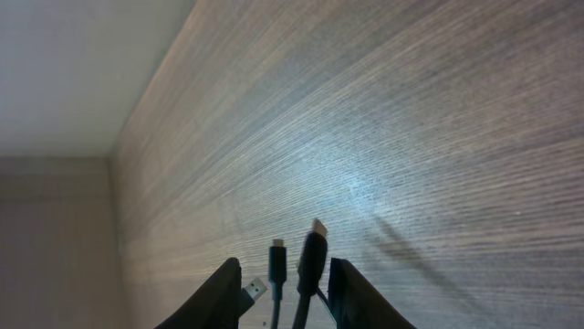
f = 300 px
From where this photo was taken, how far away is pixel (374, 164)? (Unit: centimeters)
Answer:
Roughly 22.4 cm from the viewpoint.
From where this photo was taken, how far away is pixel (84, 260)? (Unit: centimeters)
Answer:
Roughly 78.5 cm from the viewpoint.
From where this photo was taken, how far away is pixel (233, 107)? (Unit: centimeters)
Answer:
Roughly 36.4 cm from the viewpoint.
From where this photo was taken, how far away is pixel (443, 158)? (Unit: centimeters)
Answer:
Roughly 18.8 cm from the viewpoint.
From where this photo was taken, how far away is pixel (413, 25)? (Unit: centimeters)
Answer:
Roughly 19.8 cm from the viewpoint.
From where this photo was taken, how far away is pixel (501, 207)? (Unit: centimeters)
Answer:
Roughly 16.6 cm from the viewpoint.
